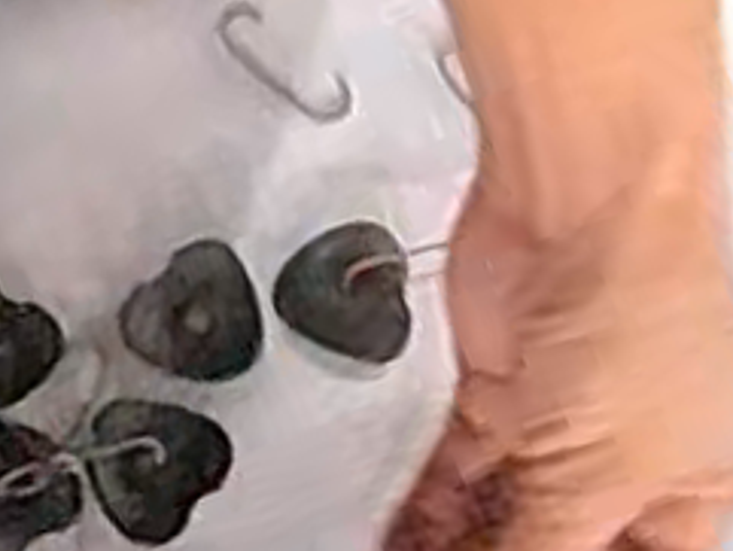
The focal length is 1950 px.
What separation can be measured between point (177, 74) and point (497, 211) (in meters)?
0.143

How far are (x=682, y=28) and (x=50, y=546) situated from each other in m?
0.208

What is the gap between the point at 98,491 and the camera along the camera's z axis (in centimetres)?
48.1

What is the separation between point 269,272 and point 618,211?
5.92 inches

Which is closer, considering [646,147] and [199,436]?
[646,147]

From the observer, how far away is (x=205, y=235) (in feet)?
1.662

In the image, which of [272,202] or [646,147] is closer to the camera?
[646,147]

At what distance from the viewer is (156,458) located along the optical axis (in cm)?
48.6

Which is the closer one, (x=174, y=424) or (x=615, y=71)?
(x=615, y=71)

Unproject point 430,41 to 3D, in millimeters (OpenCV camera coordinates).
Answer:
(17, -63, 533)

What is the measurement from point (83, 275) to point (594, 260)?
163 millimetres

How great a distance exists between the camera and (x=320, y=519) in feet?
1.636

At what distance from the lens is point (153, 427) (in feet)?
1.597

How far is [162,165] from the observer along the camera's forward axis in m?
0.507

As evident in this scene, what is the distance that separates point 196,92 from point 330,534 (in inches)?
4.73

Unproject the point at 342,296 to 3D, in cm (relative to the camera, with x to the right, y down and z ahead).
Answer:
(-0.6, 0.6, 51.0)

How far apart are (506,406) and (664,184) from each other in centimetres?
7.7

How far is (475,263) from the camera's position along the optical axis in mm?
414

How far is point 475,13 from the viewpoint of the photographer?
0.375 meters

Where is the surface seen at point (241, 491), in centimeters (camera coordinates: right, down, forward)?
(-3.1, 5.4, 49.1)

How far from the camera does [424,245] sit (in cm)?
52.0
